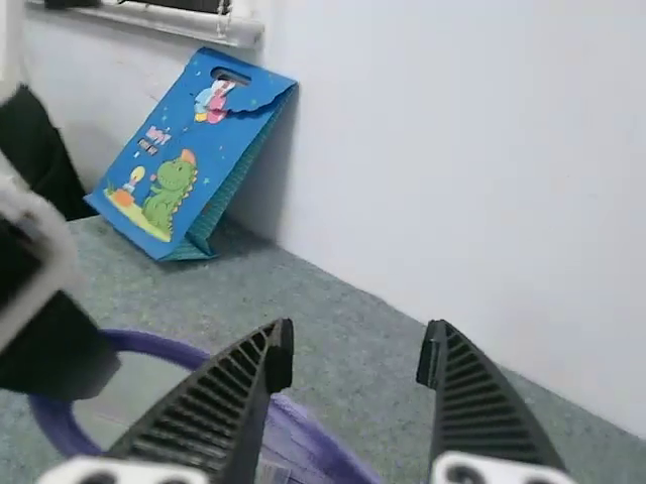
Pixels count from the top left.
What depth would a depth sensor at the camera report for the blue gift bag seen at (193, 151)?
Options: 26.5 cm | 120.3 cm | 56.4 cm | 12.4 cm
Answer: 56.4 cm
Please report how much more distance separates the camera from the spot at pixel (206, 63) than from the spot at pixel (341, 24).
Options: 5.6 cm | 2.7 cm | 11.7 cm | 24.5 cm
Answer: 11.7 cm
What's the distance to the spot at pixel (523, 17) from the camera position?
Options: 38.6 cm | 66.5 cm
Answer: 38.6 cm
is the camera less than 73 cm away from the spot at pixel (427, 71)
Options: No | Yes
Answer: Yes
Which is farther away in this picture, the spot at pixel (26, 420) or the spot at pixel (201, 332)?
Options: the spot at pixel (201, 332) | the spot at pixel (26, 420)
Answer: the spot at pixel (201, 332)
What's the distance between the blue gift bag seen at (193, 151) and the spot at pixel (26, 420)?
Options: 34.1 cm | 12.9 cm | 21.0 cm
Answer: 34.1 cm
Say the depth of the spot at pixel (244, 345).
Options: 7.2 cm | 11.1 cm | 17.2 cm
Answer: 11.1 cm
